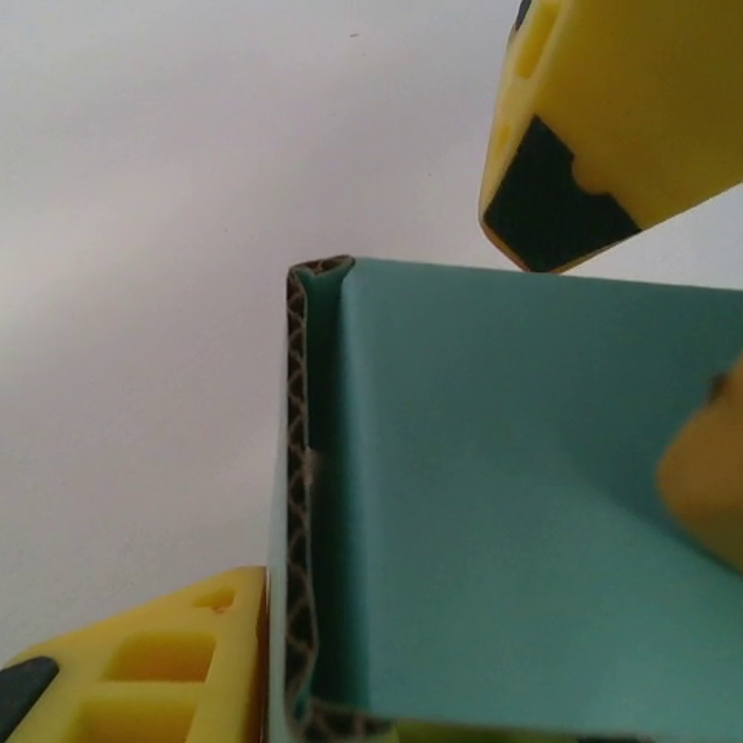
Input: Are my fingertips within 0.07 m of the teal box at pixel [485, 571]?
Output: Yes.
